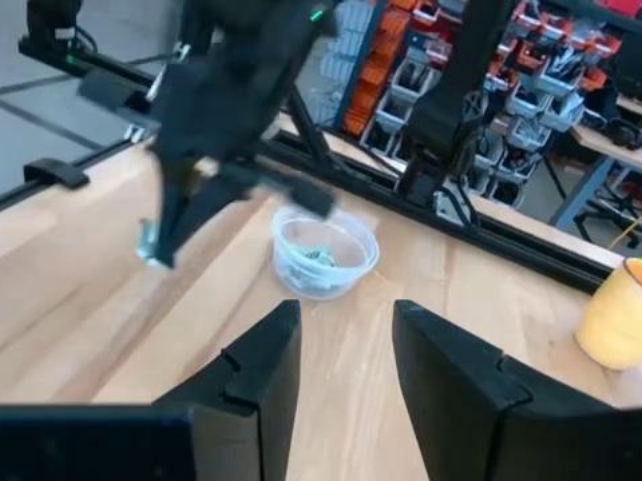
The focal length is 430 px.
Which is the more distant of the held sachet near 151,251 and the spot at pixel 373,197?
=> spot at pixel 373,197
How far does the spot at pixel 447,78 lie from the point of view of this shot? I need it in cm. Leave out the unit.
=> 52.0
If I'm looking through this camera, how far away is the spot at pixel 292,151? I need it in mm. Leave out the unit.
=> 615
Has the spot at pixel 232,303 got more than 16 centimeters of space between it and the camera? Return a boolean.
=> true
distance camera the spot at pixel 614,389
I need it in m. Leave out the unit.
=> 0.449
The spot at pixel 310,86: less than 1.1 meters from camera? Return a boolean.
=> false
